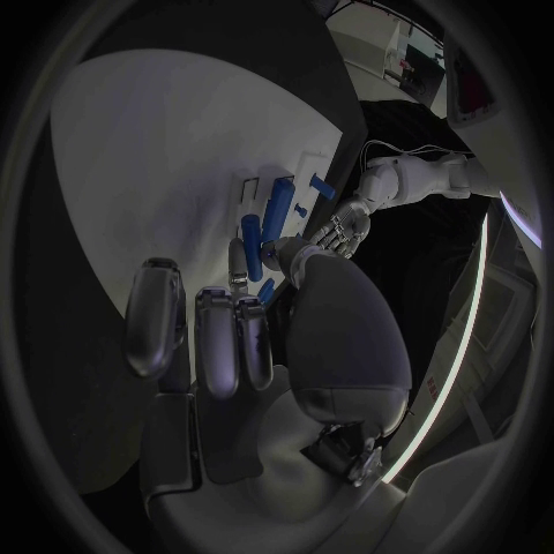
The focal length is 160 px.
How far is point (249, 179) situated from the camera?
0.382 feet

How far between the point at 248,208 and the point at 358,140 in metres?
0.493

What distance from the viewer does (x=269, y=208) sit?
0.495 ft

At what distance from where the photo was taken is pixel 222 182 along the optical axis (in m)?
0.109

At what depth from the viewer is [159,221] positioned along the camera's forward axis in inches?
3.20

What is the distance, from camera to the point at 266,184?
0.133 m

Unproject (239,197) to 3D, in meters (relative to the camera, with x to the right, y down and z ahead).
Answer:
(-0.029, -0.053, 0.122)

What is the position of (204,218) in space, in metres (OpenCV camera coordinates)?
(-0.055, -0.037, 0.114)

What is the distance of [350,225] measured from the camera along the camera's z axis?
0.339 m

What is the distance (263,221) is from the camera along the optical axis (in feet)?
0.535

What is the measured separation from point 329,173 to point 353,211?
3.71 inches

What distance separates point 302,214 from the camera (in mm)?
239

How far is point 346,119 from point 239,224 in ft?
0.969

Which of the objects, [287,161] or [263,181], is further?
[287,161]

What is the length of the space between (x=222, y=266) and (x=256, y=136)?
0.114 metres

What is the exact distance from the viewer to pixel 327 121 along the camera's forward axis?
181 mm

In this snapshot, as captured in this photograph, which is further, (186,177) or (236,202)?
(236,202)

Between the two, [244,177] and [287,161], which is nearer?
[244,177]

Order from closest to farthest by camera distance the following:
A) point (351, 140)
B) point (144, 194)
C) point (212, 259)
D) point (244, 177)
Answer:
point (144, 194) < point (244, 177) < point (212, 259) < point (351, 140)

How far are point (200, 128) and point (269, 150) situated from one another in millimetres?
76

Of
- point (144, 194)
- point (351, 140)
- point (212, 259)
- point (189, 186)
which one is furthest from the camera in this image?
point (351, 140)

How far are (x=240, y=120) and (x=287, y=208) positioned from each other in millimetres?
84

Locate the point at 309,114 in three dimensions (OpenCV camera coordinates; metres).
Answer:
(0.043, -0.154, 0.143)
